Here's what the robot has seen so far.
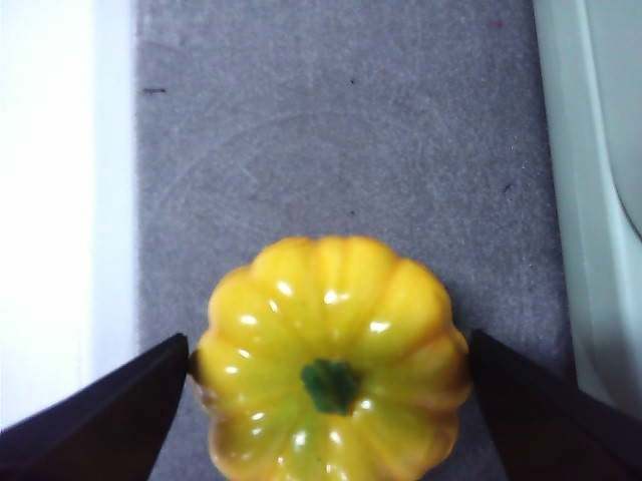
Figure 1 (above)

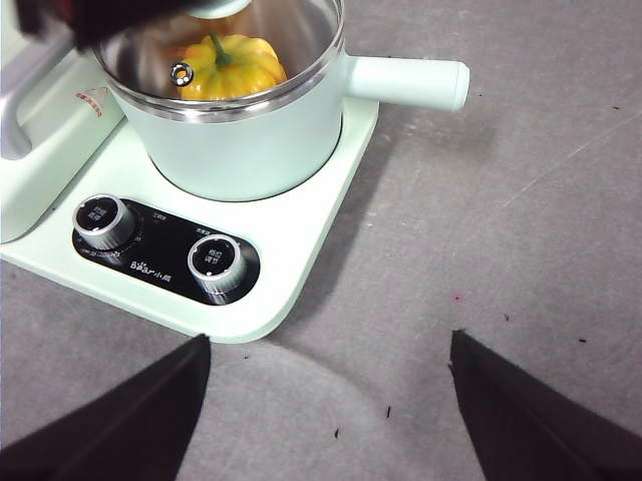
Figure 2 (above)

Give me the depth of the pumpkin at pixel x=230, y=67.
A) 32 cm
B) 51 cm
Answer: A
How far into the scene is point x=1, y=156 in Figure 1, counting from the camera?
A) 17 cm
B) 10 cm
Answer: A
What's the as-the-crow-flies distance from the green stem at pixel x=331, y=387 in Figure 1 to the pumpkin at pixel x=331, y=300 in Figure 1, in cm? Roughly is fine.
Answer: 2 cm
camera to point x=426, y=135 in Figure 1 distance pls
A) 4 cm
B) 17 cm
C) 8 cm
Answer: B
